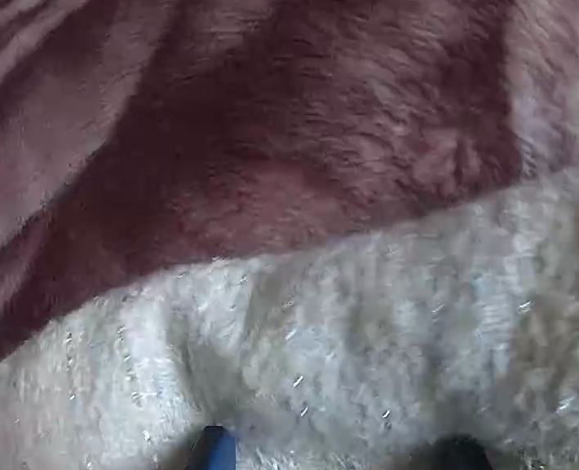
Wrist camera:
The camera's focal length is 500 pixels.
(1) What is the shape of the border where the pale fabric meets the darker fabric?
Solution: A gently curved, slanting line
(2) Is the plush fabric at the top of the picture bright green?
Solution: No, the plush fabric at the top is a dusky reddish-purple.
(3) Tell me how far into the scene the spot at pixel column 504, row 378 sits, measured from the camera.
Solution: About 96 millimeters.
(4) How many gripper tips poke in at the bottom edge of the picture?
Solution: Two
